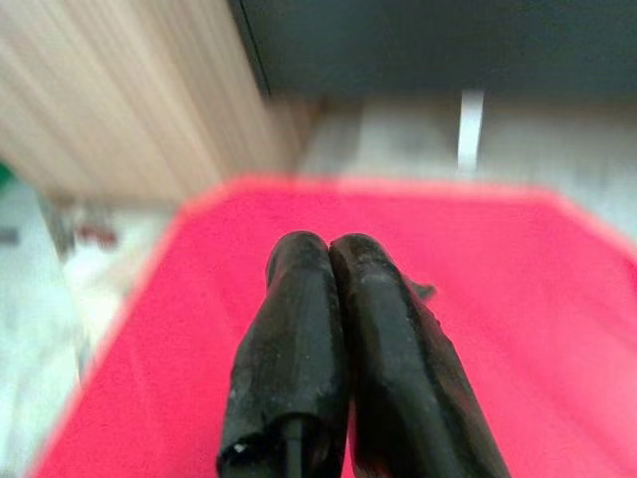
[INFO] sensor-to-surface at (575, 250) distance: 0.20 metres
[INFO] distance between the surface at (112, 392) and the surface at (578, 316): 0.23 metres
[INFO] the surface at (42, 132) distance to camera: 0.77 metres
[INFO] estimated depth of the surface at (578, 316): 0.18 metres
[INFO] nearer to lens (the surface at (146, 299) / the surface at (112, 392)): The surface at (112, 392)
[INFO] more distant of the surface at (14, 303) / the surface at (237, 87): The surface at (14, 303)
